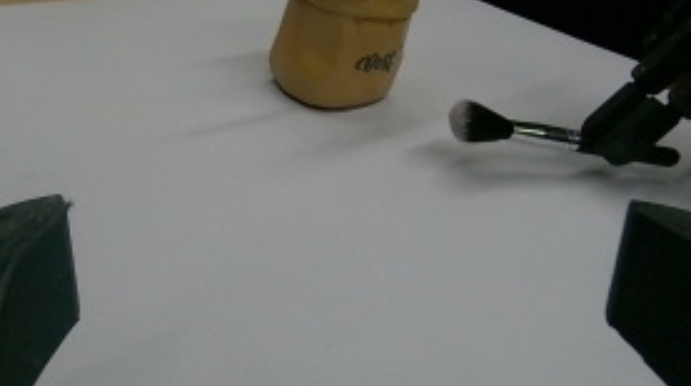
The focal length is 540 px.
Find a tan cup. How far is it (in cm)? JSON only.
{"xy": [335, 56], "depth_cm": 31.3}
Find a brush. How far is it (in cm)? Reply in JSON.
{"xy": [480, 123], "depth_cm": 28.6}
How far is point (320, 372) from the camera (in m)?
0.179
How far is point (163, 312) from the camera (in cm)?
18.9
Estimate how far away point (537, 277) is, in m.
0.239
